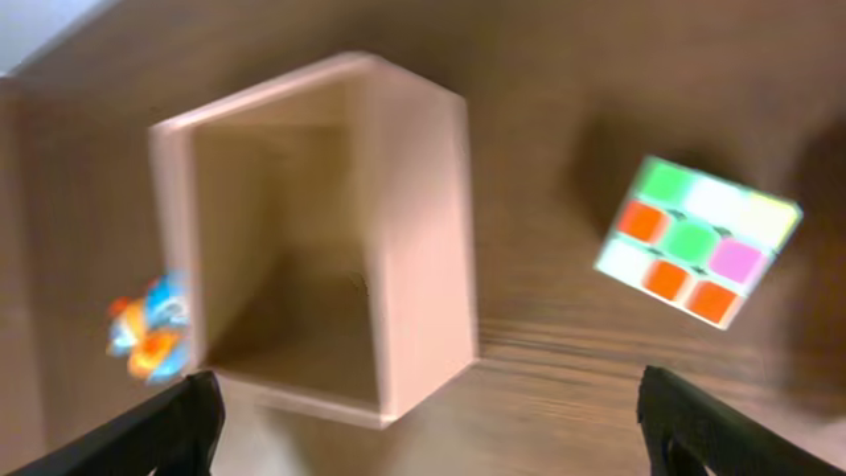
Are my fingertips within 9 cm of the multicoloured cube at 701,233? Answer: no
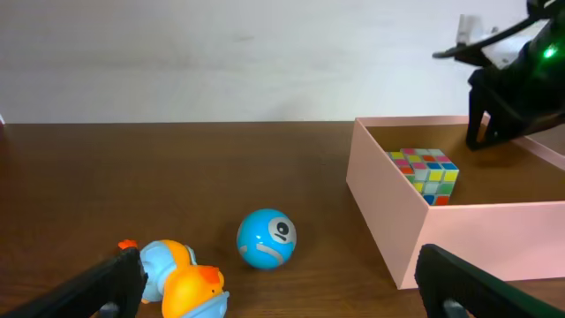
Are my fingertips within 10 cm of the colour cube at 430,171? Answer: no
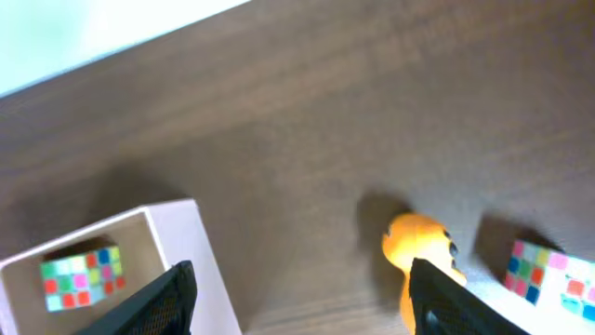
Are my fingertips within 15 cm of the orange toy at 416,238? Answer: no
